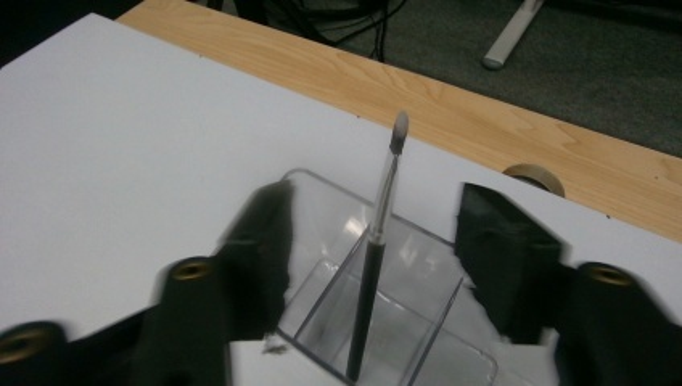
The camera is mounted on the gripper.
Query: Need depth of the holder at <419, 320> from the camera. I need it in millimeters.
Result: 212
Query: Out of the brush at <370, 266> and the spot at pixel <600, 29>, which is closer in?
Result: brush at <370, 266>
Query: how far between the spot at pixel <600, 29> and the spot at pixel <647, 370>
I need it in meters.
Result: 1.761
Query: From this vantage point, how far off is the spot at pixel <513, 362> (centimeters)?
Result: 19.7
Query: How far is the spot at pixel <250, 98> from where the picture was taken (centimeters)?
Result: 33.5
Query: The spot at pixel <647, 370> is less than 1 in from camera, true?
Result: Nope
